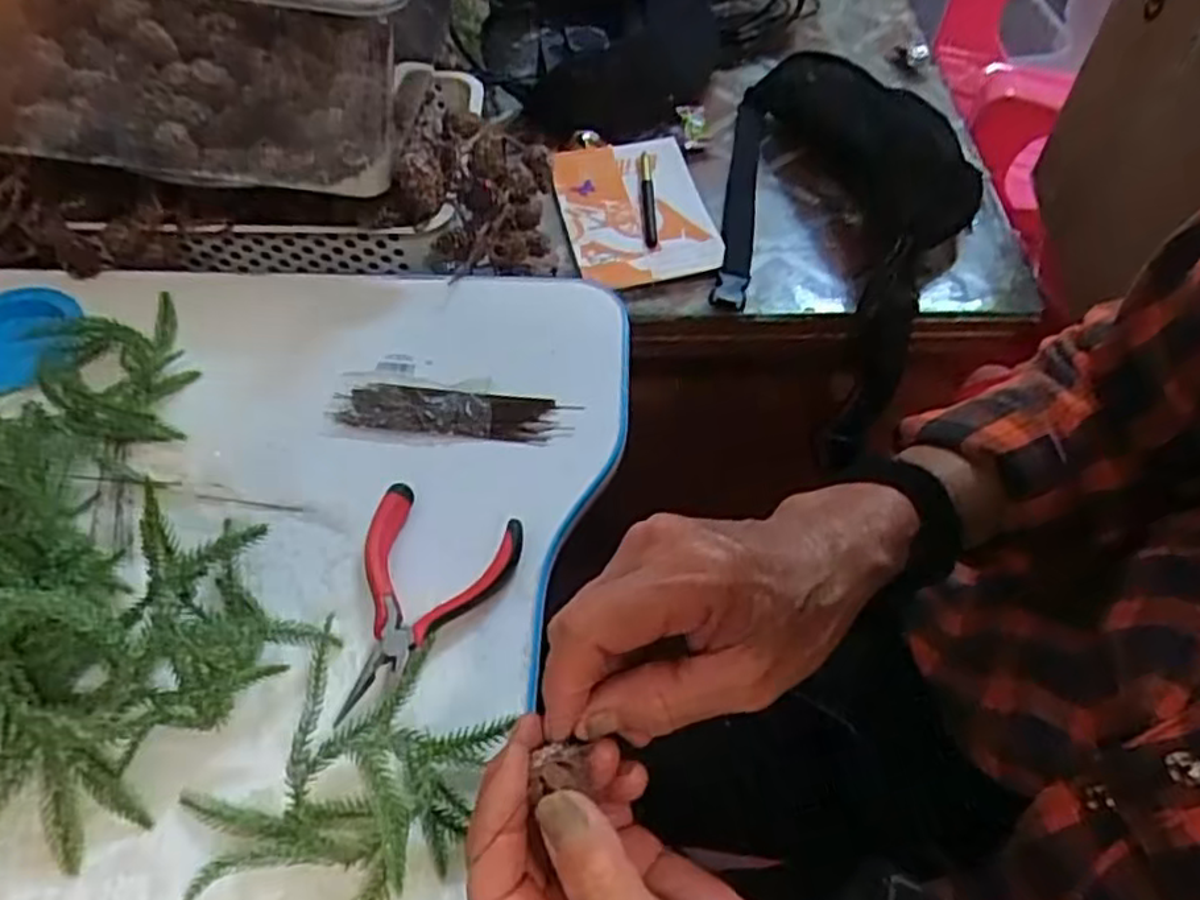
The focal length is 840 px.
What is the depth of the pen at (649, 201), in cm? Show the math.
Edges: (644, 152), (651, 250)
Actual size parallel to the image plane ~ 8.9 cm
Size in pixels = sqrt((651 - 644)**2 + (250 - 152)**2) = 98 px
Depth = focal length * actual size / size in pixels = 840 * 8.9 / 98 = 76.3 cm
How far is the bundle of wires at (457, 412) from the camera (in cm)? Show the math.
Edges: (334, 405), (559, 427)
Actual size parallel to the image plane ~ 13.5 cm
Size in pixels = sqrt((559 - 334)**2 + (427 - 405)**2) = 226 px
Depth = focal length * actual size / size in pixels = 840 * 13.5 / 226 = 50.2 cm
